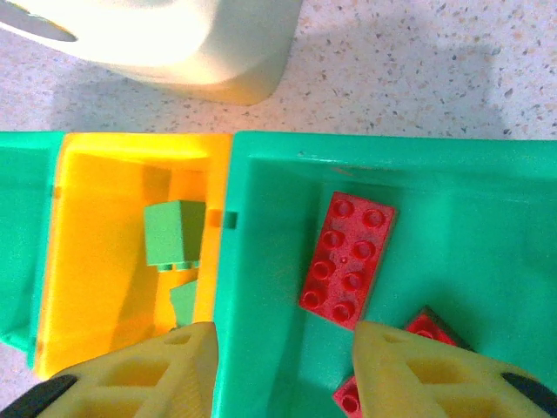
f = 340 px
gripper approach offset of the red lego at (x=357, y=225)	3.1 inches
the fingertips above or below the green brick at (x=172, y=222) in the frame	below
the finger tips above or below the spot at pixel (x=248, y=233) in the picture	below
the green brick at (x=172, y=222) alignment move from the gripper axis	left by 2.7 inches and down by 1.0 inches
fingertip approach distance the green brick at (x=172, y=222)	4.6 inches
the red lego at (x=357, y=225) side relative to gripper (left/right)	right
